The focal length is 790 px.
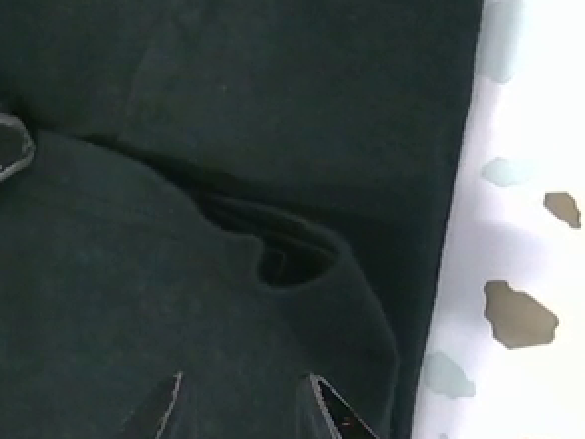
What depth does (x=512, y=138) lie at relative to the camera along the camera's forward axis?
0.179m

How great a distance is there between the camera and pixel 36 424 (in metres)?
0.254

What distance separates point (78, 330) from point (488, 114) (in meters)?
0.133

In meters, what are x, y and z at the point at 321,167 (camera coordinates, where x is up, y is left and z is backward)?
(0.012, -0.007, -0.191)

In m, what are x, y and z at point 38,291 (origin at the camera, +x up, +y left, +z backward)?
(-0.022, 0.077, -0.234)

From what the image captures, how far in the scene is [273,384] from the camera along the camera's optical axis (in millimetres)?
207

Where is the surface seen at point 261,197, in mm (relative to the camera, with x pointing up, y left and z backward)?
(5, 8, -199)

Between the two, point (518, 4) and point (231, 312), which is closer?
point (518, 4)

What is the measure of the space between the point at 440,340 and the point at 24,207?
125 mm

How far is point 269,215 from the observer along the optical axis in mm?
196

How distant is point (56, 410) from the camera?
0.813 feet

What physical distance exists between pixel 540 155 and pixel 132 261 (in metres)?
0.110

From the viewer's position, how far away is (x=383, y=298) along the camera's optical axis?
0.628 feet

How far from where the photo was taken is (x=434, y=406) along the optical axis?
204mm

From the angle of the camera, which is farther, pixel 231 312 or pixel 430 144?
pixel 231 312

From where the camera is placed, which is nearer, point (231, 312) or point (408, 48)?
point (408, 48)

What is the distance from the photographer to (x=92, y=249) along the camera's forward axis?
221 millimetres

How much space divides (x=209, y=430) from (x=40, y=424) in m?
0.072

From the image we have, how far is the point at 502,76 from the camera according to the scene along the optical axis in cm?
17.7

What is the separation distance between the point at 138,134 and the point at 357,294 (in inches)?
2.85
